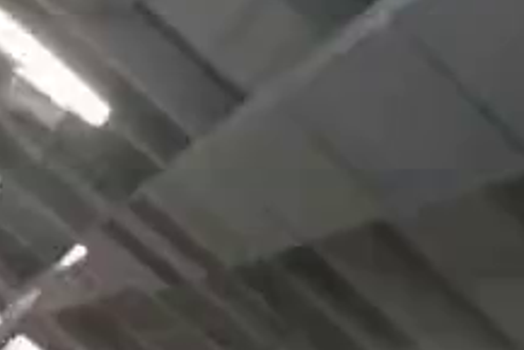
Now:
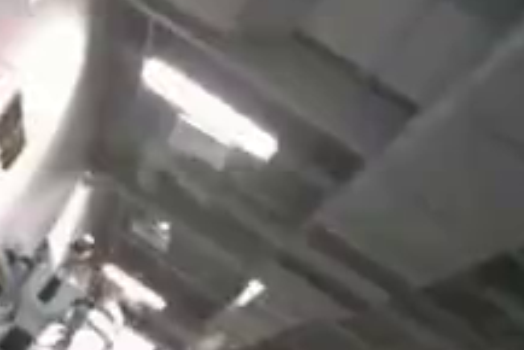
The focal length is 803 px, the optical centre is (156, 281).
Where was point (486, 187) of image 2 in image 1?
[295, 180]
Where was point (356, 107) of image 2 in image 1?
[188, 87]
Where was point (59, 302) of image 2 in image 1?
out of view
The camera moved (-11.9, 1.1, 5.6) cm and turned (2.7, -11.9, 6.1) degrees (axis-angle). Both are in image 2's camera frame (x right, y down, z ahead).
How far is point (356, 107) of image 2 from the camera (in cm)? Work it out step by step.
Same point in image 1: (188, 87)
Lens distortion: small
Without the rotation = (188, 87) rotated by (-2.7, 11.9, -6.1) degrees = (338, 111)
Shift in x = 338 - 356 = -18 px
Pixels from centre = 338 - 156 = 182 px
Depth = (focal length · move right - pixels from centre · move ahead) / shift = (803 · (-11.9) - 182 · 5.6) / (-18) = (-9555.7 - 1019.2) / (-18) = -10574.9 / (-18) = 587.5 cm
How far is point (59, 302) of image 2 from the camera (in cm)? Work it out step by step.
Same point in image 1: out of view, so can't triangulate
Estimated depth ≈ 509.0 cm
